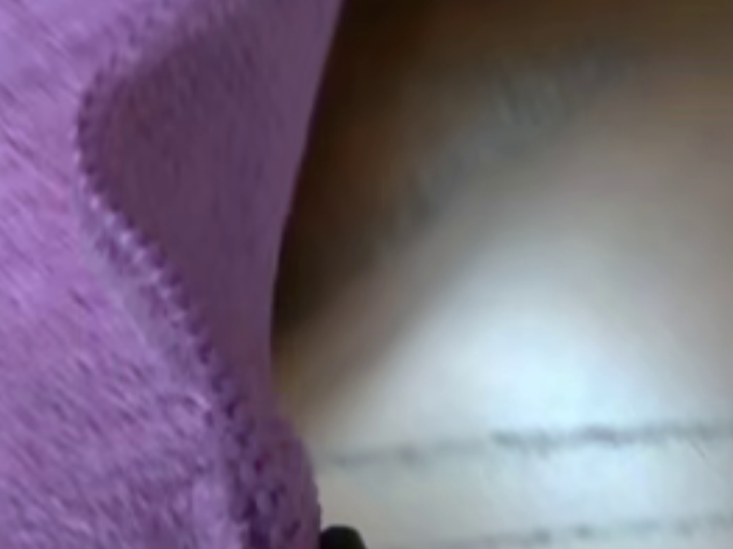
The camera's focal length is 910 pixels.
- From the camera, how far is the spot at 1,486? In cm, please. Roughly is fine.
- 16 centimetres.
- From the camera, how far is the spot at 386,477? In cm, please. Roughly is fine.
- 17 centimetres.
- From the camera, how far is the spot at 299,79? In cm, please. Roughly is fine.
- 13 centimetres.
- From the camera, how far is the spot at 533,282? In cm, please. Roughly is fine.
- 14 centimetres.
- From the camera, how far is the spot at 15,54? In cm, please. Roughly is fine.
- 14 centimetres.
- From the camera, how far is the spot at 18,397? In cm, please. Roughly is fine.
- 16 centimetres.
